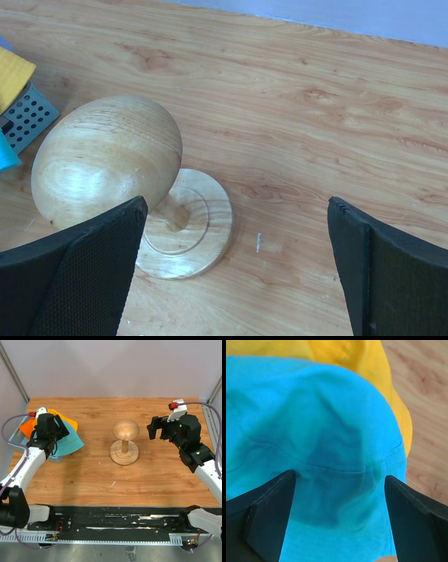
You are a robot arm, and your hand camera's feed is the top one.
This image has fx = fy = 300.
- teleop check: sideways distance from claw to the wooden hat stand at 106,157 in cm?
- left by 9.6 centimeters
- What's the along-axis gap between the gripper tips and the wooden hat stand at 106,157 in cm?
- 6.1 centimeters
